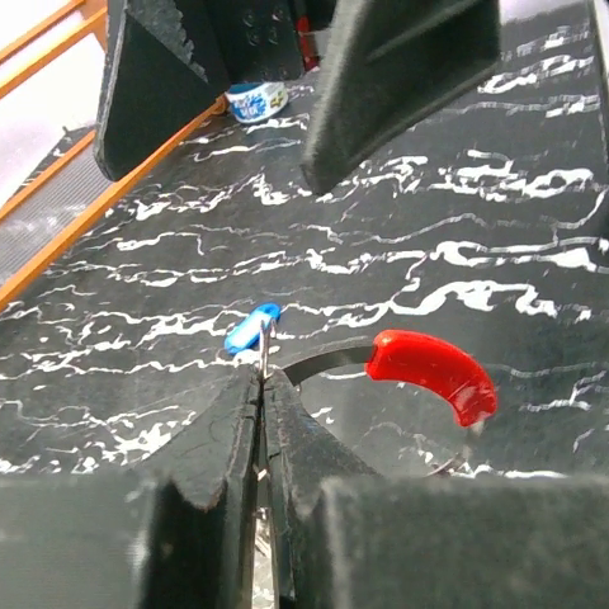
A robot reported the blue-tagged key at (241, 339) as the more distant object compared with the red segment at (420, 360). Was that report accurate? yes
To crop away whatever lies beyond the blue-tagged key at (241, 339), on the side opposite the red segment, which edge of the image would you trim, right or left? left
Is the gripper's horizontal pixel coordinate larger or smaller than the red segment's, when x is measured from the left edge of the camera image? smaller
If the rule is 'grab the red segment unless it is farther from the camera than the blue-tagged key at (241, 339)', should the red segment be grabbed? yes
